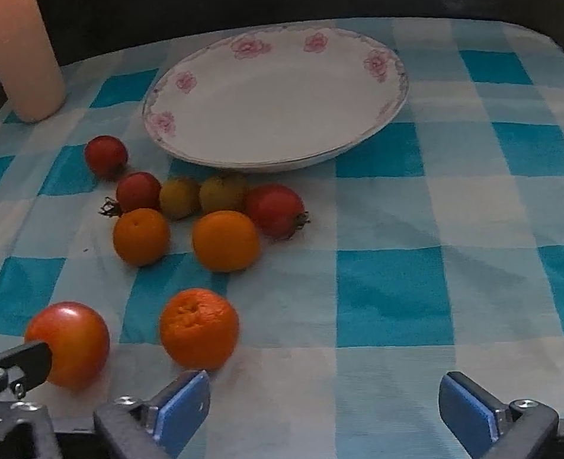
(1) Along the viewing direction, how far away is the spot at [397, 151]? Tell me briefly.
Solution: Looks like 280 mm.
(2) Which is closer to where the photo was taken from, the spot at [353, 442] or the flowered plate at [201, 142]? Tell me briefly.
Solution: It's the spot at [353, 442].
(3) How far away from the viewer does the empty plate at [276, 98] sit? Tell me briefly.
Solution: Depth: 324 mm.
(4) Please estimate how far the empty plate at [276, 98] lies from the flowered plate at [201, 142]. Tell me briefly.
Solution: roughly 70 mm
(5) depth of the spot at [387, 405]
Tell me briefly.
Solution: Estimated at 175 mm.
